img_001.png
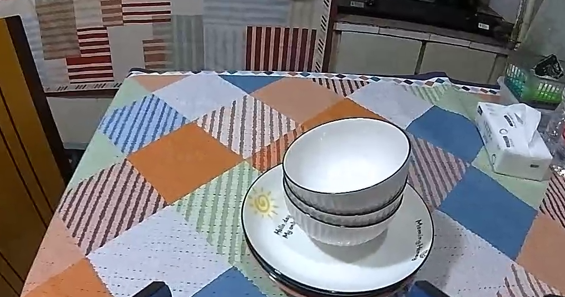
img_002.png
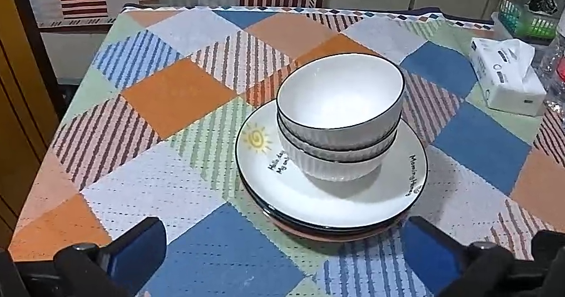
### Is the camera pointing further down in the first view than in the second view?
no

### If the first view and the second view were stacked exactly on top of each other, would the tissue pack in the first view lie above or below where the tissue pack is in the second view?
below

